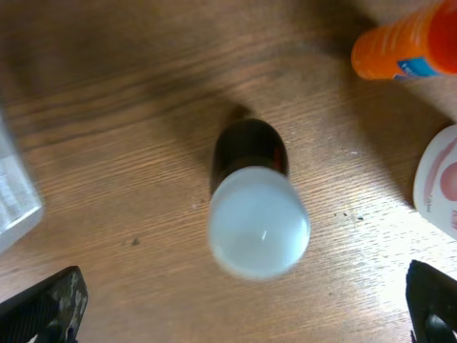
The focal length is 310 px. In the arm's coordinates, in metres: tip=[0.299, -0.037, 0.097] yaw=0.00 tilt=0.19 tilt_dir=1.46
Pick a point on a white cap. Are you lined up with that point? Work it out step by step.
White cap: pixel (258, 232)
Going straight down, the gripper lands at: (230, 184)
Offset right in the picture ≈ 0.007 m
Offset up in the picture ≈ 0.020 m, after correcting for the viewing angle (in raw pixels, the point is below the landing spot)
Picture right, in the arm's axes = (cos(yaw), sin(yaw)) = (cos(0.00), sin(0.00)) = (1.000, 0.000)
Picture up, in the arm's axes = (-sin(yaw), cos(yaw)) = (0.000, 1.000)
Move = offset right × picture right + offset up × picture up = 0.007 × (1.000, 0.000) + 0.020 × (0.000, 1.000) = (0.007, 0.020) m
New position = tip + move = (0.299, -0.037) + (0.007, 0.020) = (0.306, -0.017) m
Length of the move = √(0.007² + 0.020²) = 0.021 m
Lined up (within 0.02 m)? 0.021 ≥ 0.02, so no
